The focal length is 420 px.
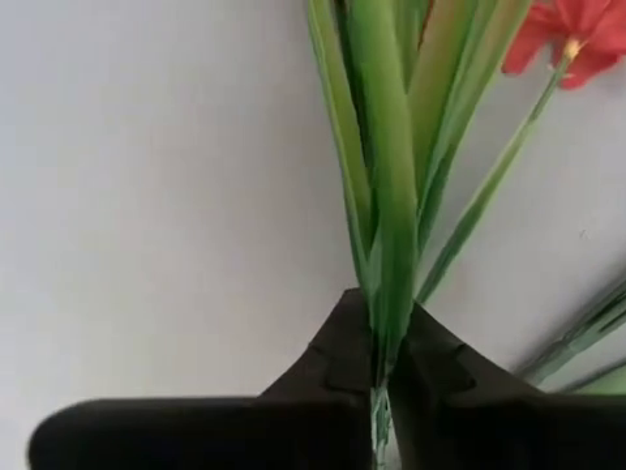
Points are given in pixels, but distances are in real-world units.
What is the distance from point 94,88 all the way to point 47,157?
22 millimetres

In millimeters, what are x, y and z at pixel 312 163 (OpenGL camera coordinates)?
(0, 18, -106)

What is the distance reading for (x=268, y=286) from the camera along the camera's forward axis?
12.0cm

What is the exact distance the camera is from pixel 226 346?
128mm

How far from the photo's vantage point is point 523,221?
0.110m

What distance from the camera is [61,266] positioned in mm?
119

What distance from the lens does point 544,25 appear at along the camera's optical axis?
3.59 inches

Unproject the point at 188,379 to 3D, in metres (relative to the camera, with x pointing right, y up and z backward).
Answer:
(-0.039, -0.045, -0.134)

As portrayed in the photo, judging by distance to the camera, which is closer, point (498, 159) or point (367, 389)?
point (367, 389)

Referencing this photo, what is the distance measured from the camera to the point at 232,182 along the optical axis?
10.8 centimetres

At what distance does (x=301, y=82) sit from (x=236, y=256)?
0.049 m

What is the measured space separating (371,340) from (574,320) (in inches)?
3.20

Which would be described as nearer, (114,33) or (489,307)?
(114,33)

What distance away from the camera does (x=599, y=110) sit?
0.324 ft

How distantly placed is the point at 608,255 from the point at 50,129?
15.0cm

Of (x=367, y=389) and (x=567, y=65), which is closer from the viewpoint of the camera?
(x=367, y=389)

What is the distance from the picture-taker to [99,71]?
9.9 centimetres
